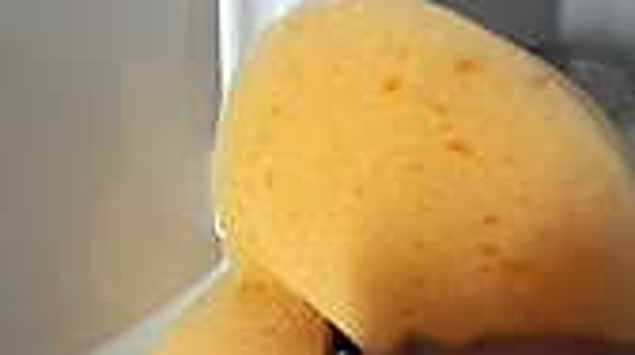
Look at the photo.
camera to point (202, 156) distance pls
Approximately 19.9 cm.

